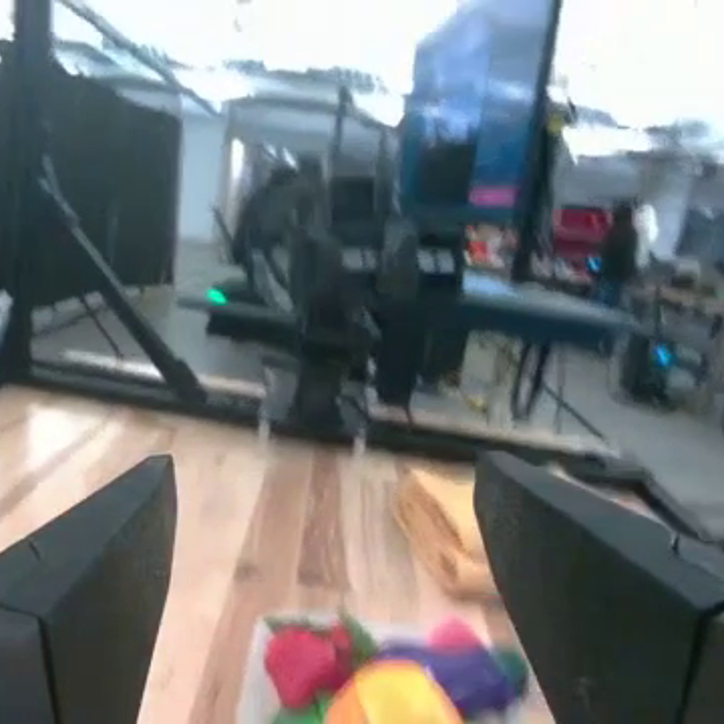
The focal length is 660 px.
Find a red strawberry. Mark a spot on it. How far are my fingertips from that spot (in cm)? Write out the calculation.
Where the fingertips would meet: at (329, 478), depth ≈ 10.9 cm
Red strawberry: at (300, 662), depth ≈ 28.3 cm
Ahead = object depth − fingertip depth = 28.3 − 10.9 = 17.4 cm
Right of the fingertips ≈ 0.5 cm
Down from the fingertips ≈ 11.0 cm
Distance = √(ahead² + right² + down²) = √(17.4² + 0.5² + 11.0²) = 20.6 cm
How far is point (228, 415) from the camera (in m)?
0.75
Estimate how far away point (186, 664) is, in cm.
36.7
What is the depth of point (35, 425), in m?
0.66
